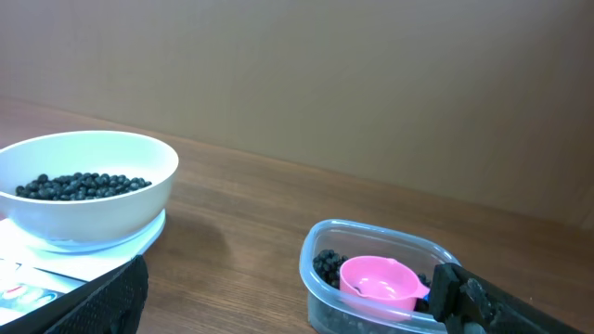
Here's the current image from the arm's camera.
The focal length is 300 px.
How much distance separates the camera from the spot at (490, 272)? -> About 16.5in
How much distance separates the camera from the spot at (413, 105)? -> About 22.0in
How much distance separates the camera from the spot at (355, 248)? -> About 13.4in
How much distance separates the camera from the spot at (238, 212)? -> About 17.6in
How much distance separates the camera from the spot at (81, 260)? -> About 11.4in
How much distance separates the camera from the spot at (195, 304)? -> About 11.6in
